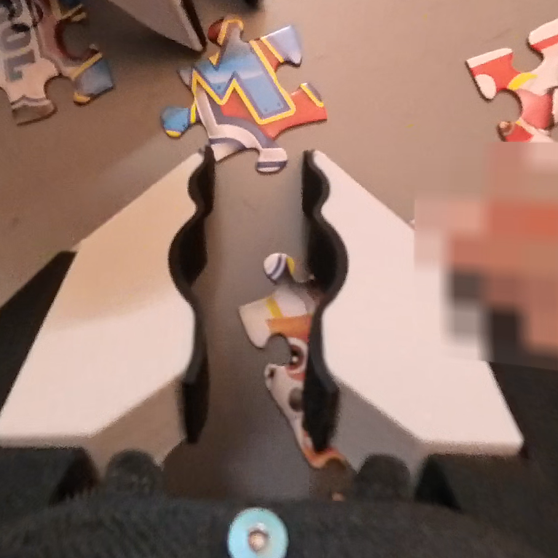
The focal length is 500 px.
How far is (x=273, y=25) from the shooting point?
0.15 meters

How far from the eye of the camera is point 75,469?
64 millimetres

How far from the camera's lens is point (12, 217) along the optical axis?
0.15 m

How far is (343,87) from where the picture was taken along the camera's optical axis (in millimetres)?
150

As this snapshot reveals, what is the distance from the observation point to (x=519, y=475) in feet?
0.21

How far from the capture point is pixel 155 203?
105mm

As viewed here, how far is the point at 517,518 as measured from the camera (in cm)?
6.2

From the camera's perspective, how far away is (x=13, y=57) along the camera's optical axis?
145mm

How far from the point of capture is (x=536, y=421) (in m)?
0.07

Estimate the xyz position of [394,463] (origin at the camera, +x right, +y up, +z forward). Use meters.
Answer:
(0.014, -0.021, 0.065)

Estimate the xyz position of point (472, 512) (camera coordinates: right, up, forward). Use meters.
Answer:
(0.021, -0.025, 0.062)
